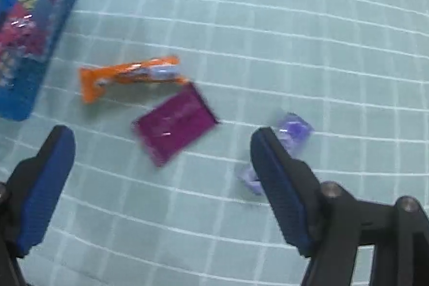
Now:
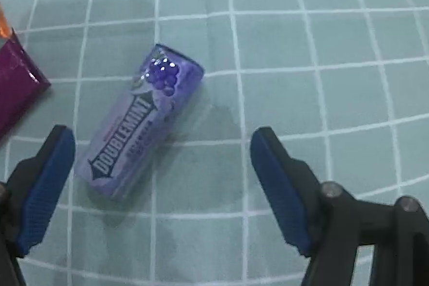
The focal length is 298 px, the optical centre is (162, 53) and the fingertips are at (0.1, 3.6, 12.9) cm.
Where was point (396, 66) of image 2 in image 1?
[408, 144]
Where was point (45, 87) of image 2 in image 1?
[216, 123]
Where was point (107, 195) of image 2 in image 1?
[256, 191]
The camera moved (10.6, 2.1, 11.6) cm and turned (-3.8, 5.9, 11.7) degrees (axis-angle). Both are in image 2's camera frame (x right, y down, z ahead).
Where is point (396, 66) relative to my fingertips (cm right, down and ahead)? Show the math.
Match in image 1: (408, 144)
Lens distortion: too large to triangulate
Depth ≈ 14.6 cm
Right of the camera ≈ 14.9 cm
Down from the camera ≈ 0.8 cm
From the fingertips = (right, down, depth) - fingertips = (14.9, 0.8, 14.6) - (0.1, 3.6, 12.9) = (14.8, -2.8, 1.7) cm
Would closing now pinch that exact spot? no
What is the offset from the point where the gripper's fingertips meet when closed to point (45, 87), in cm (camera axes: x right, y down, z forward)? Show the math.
Match in image 1: (216, 123)
Lens distortion: too large to triangulate
Depth ≈ 17.2 cm
Right of the camera ≈ -7.2 cm
Down from the camera ≈ 2.1 cm
From the fingertips = (right, down, depth) - fingertips = (-7.2, 2.1, 17.2) - (0.1, 3.6, 12.9) = (-7.3, -1.5, 4.3) cm
Would closing now pinch that exact spot? no
